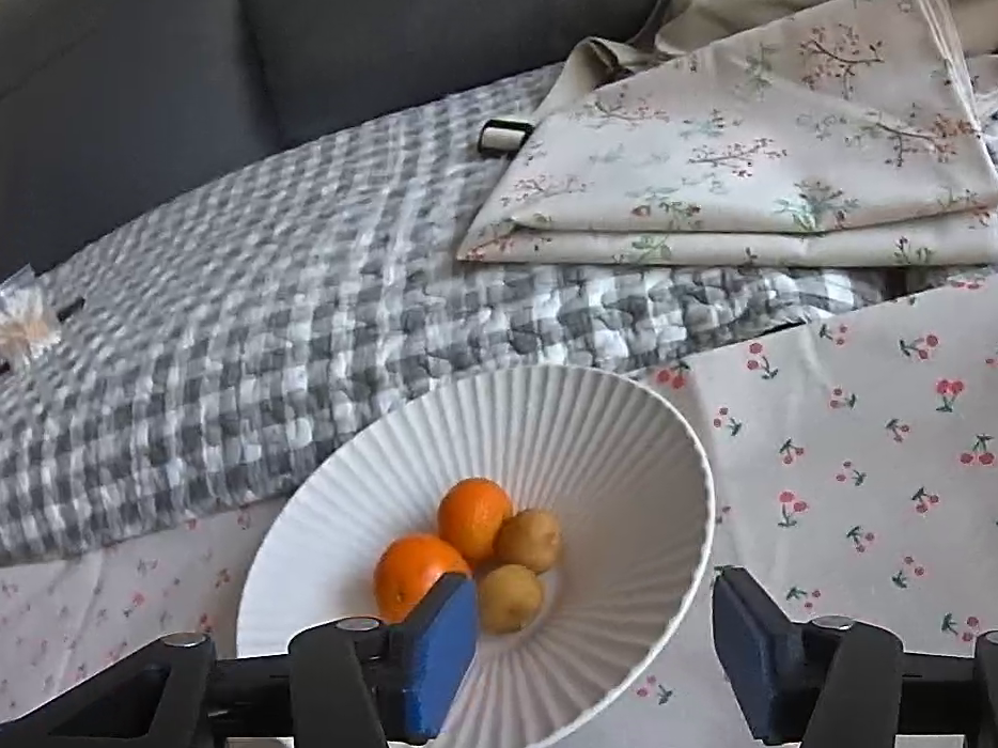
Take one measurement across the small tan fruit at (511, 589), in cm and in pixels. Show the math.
Real size ~ 2.8 cm
Edge pixels: (511, 564), (511, 632)
Size in the image = 632 - 564 = 68 px
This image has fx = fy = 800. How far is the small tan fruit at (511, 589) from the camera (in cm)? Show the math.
Distance from the camera = focal length * real size / size in the image = 800 * 2.8 / 68 = 32.9 cm
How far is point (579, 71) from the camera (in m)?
0.676
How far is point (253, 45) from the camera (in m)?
0.844
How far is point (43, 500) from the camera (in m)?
0.464
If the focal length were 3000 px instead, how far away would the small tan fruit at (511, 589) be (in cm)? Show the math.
Distance from the camera = focal length * real size / size in the image = 3000 * 2.8 / 68 = 123.5 cm
